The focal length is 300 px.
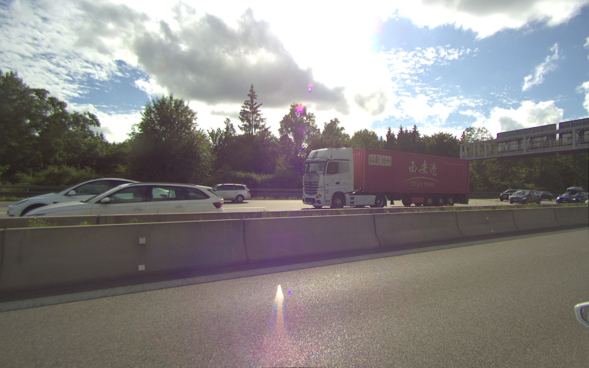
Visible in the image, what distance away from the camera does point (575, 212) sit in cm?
1429

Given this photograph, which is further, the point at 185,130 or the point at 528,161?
the point at 528,161

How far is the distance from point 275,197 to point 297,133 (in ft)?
85.1

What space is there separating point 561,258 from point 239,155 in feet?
145

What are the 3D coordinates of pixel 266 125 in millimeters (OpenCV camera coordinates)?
(-5034, -9629, 49630)

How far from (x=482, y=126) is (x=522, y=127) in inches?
930

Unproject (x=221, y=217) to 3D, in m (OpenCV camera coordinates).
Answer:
(-1.54, 0.61, 6.20)

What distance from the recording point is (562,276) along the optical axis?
17.2ft

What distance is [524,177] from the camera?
77.8 metres

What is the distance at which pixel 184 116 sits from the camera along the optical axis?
33301 mm

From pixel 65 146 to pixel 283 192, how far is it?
30740mm

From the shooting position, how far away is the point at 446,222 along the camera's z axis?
9.27m

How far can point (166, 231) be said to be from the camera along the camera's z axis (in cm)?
520

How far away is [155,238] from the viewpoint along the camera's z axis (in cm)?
512

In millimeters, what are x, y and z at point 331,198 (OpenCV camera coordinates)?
(2239, 747, 19334)

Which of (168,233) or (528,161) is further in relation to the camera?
(528,161)

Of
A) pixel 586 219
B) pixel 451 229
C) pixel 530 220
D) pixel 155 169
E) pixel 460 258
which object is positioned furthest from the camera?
pixel 155 169

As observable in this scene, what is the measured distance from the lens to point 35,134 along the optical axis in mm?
34557

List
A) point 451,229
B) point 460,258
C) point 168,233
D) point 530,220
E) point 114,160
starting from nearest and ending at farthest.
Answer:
point 168,233 → point 460,258 → point 451,229 → point 530,220 → point 114,160

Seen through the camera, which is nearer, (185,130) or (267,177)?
(185,130)

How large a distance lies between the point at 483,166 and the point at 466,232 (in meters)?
66.2

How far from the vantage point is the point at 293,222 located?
21.5 ft

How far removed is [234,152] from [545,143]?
4464 centimetres
